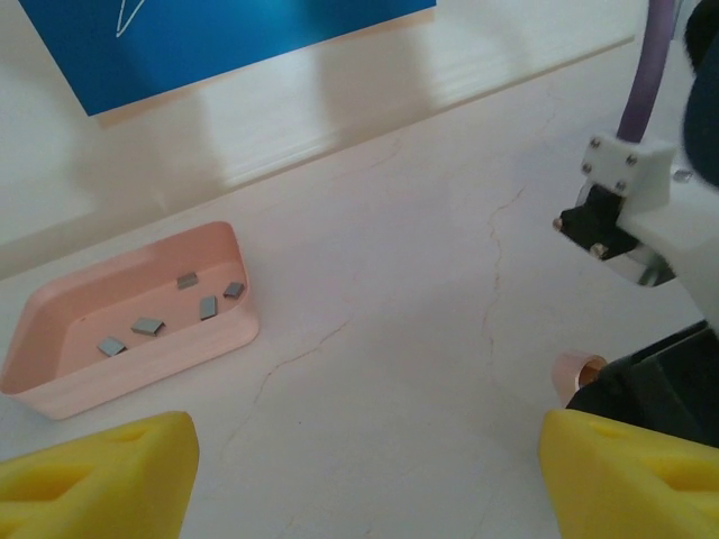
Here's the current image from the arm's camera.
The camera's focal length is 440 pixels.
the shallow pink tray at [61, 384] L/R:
left
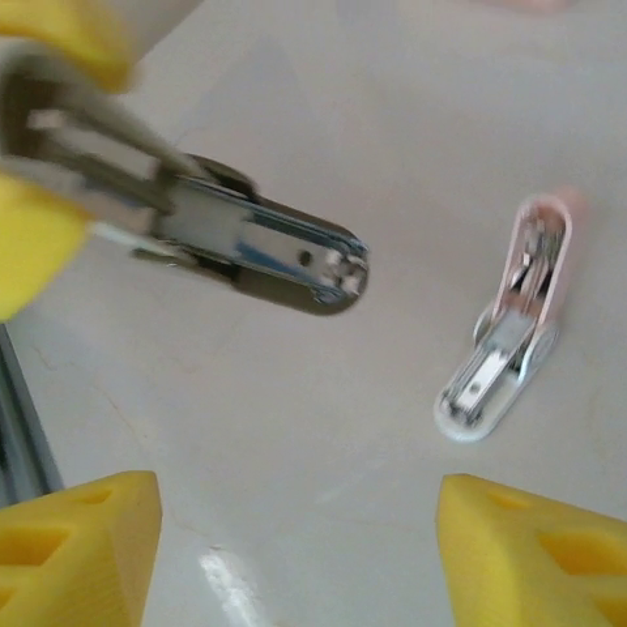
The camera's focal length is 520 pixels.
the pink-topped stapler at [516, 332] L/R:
right
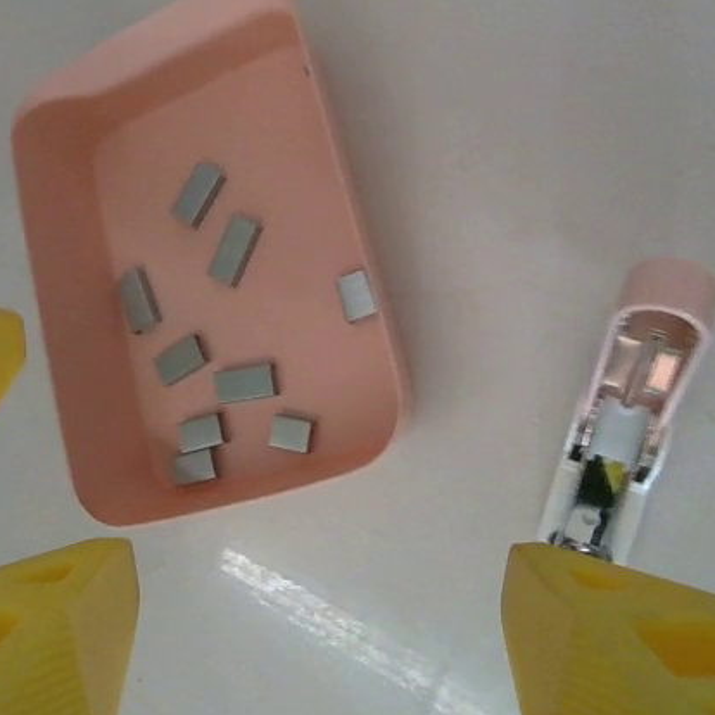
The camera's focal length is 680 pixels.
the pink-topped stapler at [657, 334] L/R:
right
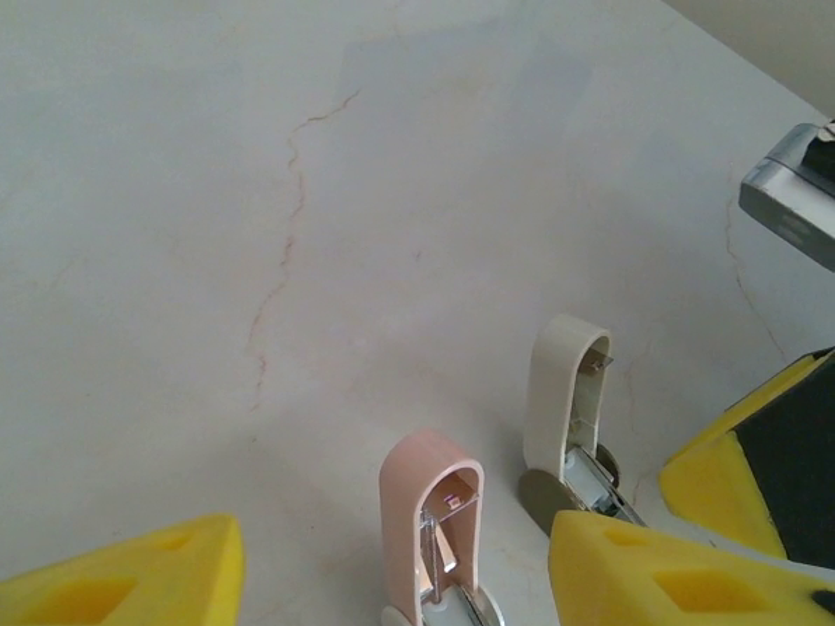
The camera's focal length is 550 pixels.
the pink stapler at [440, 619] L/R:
right
